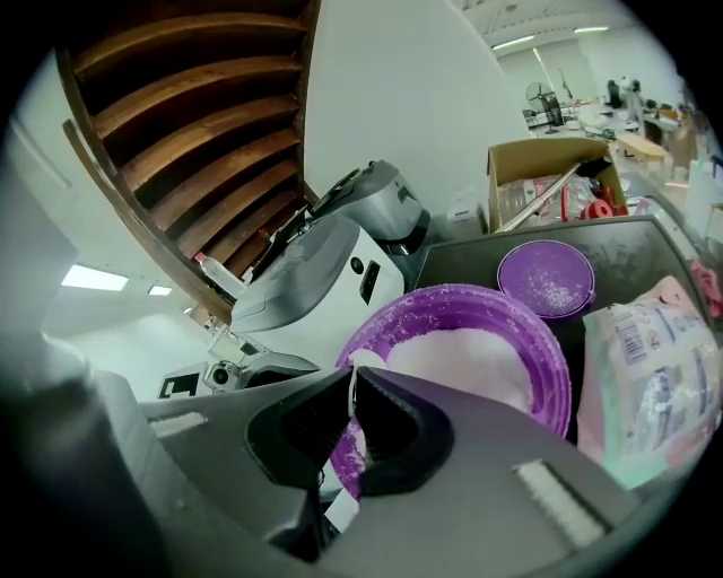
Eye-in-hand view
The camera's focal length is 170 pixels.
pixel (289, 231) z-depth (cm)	43
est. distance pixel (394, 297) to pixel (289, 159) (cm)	150
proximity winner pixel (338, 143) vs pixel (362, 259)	pixel (362, 259)
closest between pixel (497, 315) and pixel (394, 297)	pixel (497, 315)
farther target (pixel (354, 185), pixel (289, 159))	pixel (289, 159)
